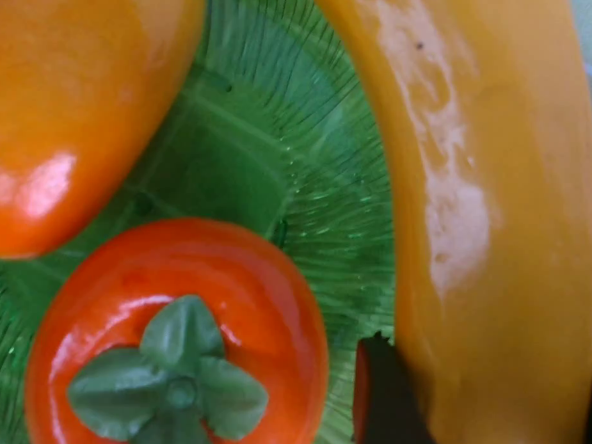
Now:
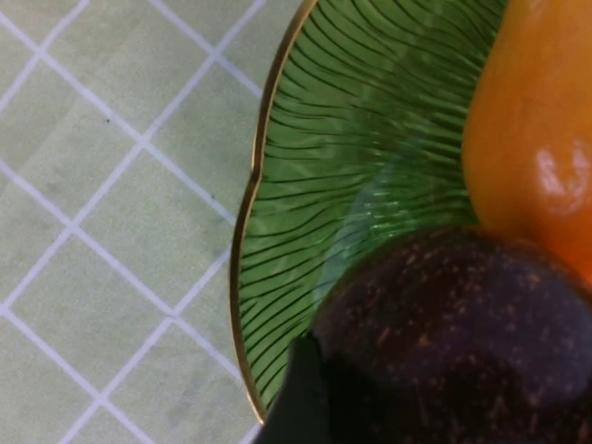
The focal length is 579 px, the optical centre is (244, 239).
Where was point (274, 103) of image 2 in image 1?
out of view
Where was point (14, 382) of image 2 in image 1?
out of view
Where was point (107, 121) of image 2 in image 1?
out of view
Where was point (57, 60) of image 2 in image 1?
out of view
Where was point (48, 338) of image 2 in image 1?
out of view
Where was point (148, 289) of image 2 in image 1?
out of view
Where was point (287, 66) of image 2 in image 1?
out of view
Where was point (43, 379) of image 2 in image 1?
out of view
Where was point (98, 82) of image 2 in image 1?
out of view
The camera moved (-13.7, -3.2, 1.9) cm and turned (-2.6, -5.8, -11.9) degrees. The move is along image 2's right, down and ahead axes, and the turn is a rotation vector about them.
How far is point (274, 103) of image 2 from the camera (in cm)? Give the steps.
In image 1: out of view, so can't triangulate
Estimated depth ≈ 16.6 cm
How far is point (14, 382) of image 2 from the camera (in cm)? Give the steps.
In image 1: out of view, so can't triangulate
Estimated depth ≈ 21.1 cm
